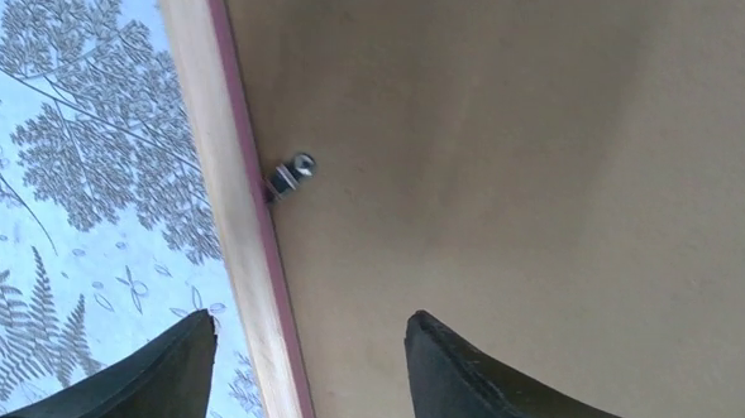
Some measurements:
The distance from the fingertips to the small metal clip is 5.1 centimetres.
